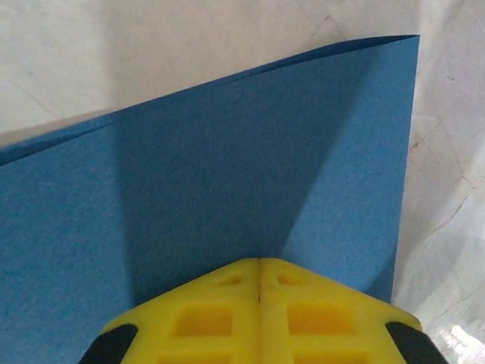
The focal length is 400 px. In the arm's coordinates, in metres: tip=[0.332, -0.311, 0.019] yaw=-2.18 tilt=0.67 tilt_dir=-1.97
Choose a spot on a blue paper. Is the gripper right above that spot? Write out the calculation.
Blue paper: at (66, 228)
Going straight down, the gripper lands at: (255, 278)
Offset right in the image ≈ -0.037 m
Offset up in the image ≈ 0.029 m
Image right, in the arm's axes = (cos(yaw), sin(yaw)) = (cos(-2.18), sin(-2.18)) = (-0.572, -0.820)
Image up, in the arm's axes = (-sin(yaw), cos(yaw)) = (0.820, -0.572)
Move = offset right × image right + offset up × image up = -0.037 × (-0.572, -0.820) + 0.029 × (0.820, -0.572) = (0.045, 0.014) m
New position = tip + move = (0.332, -0.311) + (0.045, 0.014) = (0.377, -0.297) m
Distance to move = √(0.045² + 0.014²) = 0.047 m
Lined up (within 0.02 m)? 0.047 ≥ 0.02, so no
